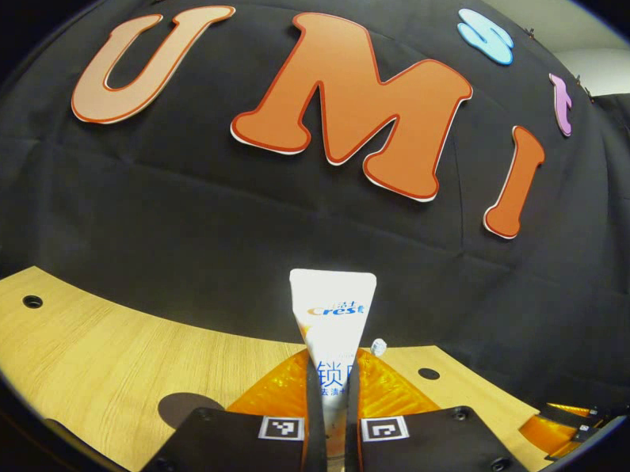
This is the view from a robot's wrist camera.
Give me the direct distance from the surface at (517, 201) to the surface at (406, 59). 46.4cm
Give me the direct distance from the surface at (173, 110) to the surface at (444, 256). 59.3cm
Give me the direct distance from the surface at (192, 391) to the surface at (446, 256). 55.2cm
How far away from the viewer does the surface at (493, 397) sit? 36.8cm
